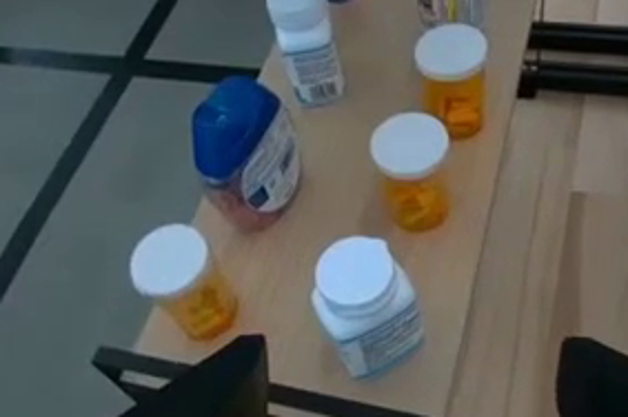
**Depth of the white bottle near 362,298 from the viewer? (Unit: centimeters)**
34.3

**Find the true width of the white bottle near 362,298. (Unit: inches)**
1.9

